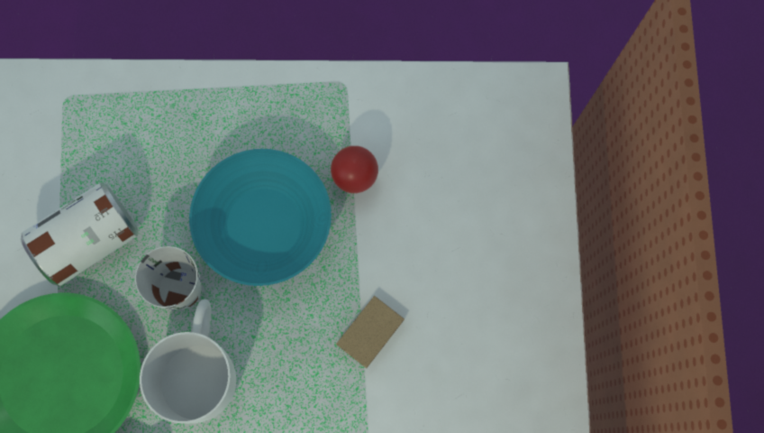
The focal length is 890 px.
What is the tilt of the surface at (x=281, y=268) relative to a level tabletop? 47 deg
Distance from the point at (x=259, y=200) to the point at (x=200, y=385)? 22.6 cm
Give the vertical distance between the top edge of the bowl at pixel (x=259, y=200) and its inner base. 3.9 cm
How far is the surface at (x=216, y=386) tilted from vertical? 90 deg
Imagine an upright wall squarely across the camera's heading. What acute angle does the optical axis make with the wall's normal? 75 deg
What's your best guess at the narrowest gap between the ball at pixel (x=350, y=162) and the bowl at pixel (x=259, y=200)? 1.6 cm
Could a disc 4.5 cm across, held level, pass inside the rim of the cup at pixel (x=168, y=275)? Yes
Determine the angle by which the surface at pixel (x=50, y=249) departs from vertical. 75 deg
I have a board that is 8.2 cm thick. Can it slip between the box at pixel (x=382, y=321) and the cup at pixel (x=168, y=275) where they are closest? Yes
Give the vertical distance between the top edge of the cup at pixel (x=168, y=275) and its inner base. 7.5 cm
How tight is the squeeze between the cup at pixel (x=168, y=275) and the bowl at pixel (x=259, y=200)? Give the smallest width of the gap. 1.1 cm
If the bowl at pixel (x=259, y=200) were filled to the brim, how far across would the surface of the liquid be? 15.7 cm
